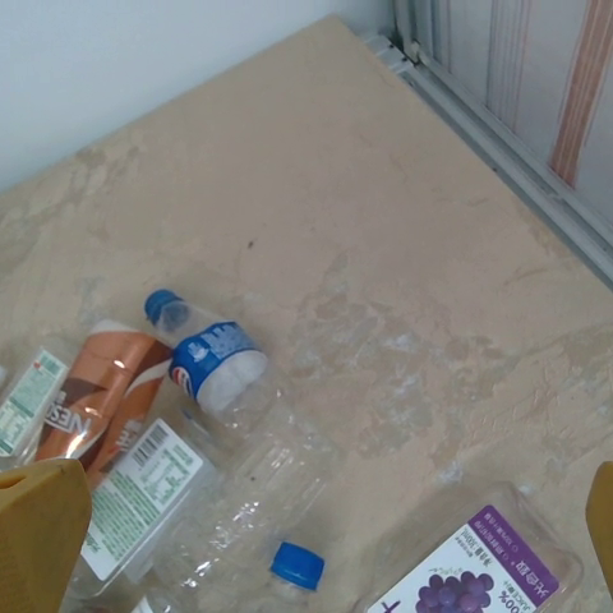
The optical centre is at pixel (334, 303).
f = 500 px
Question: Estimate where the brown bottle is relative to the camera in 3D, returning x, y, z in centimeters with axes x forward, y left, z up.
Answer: (31.9, 14.8, -5.6)

